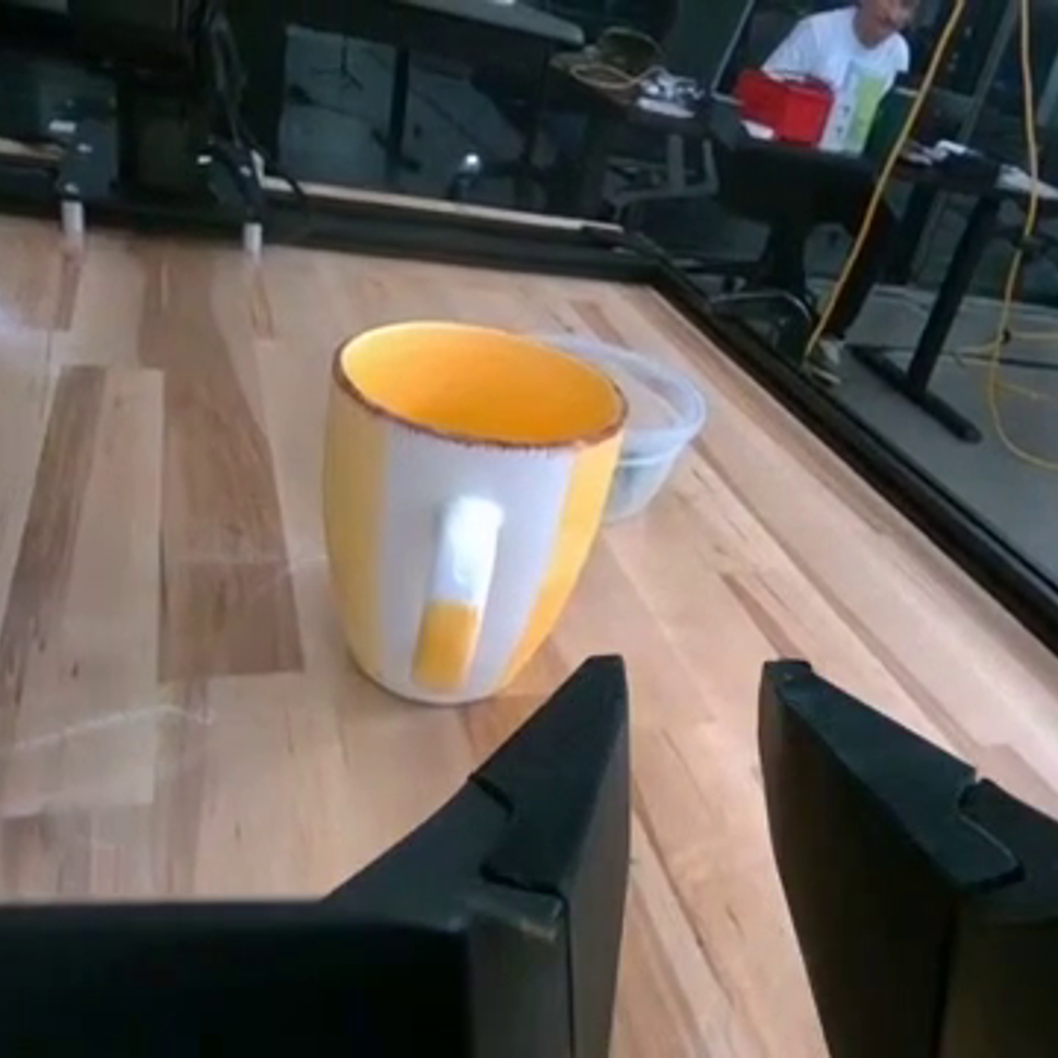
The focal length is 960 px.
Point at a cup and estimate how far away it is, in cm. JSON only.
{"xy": [498, 401], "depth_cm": 31.4}
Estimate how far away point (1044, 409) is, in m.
3.670
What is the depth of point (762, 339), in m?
0.686
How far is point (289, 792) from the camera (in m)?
0.270
